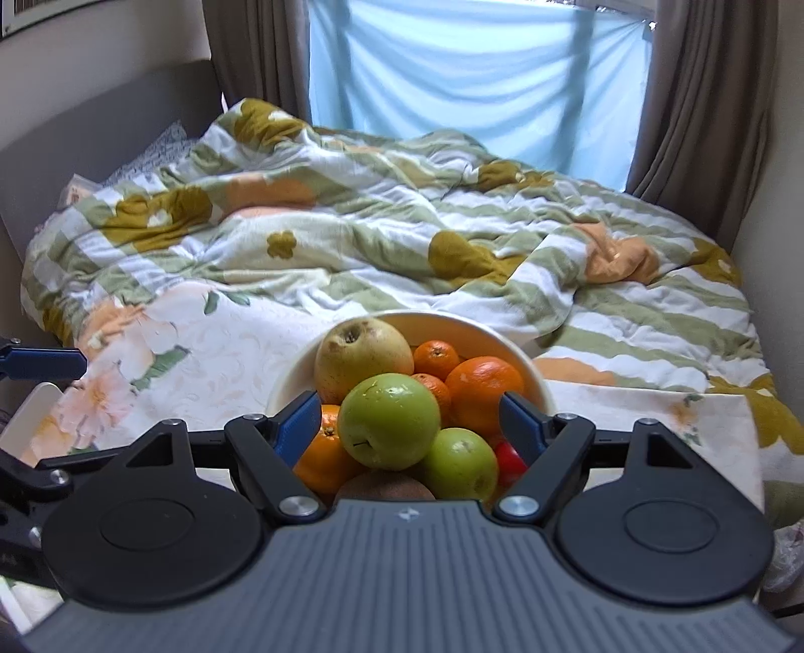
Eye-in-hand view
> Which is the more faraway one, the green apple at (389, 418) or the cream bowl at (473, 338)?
the cream bowl
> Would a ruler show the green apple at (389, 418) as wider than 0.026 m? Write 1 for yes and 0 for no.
1
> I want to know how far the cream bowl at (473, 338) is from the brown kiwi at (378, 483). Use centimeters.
15.2 cm
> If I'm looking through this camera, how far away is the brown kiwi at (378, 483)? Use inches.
6.8 in
